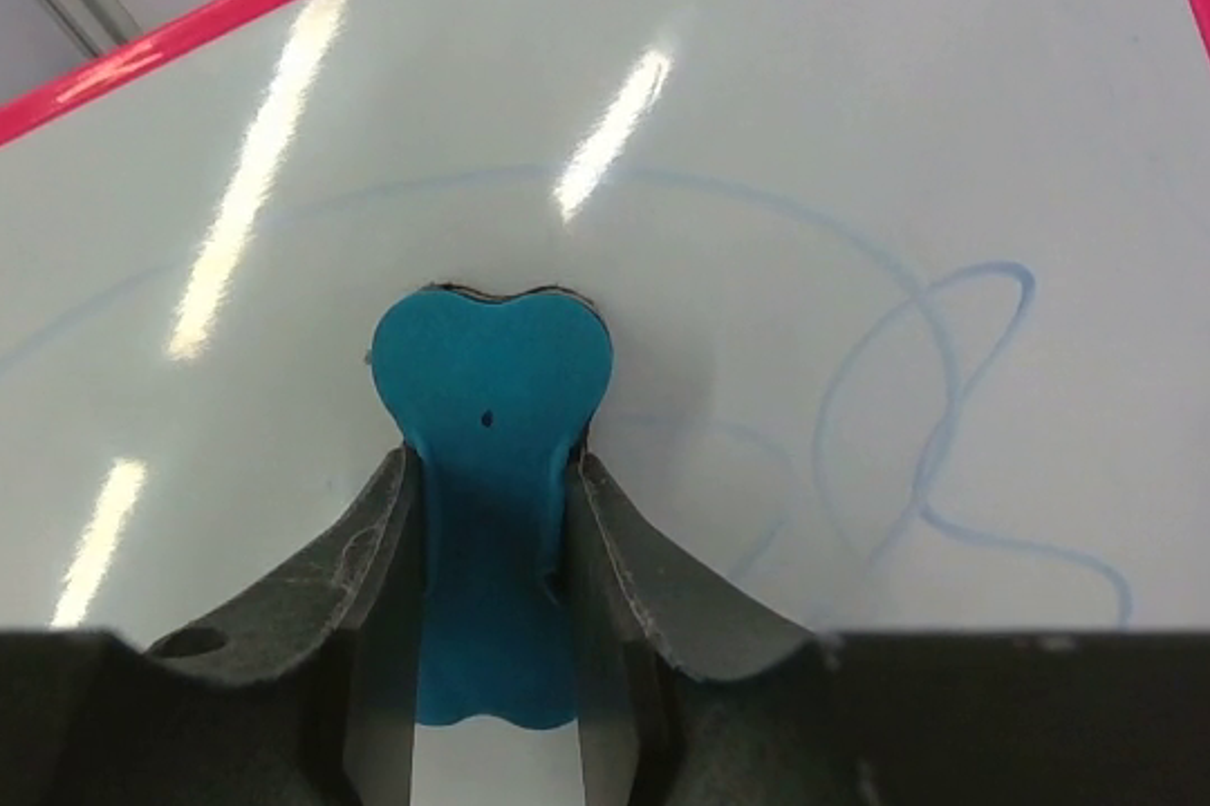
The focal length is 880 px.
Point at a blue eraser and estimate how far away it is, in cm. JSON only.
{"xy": [494, 383], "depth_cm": 13.1}
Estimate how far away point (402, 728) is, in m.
0.10
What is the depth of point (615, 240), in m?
0.15
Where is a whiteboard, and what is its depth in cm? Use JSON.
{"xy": [848, 97], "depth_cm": 14.9}
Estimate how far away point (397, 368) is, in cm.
13.2
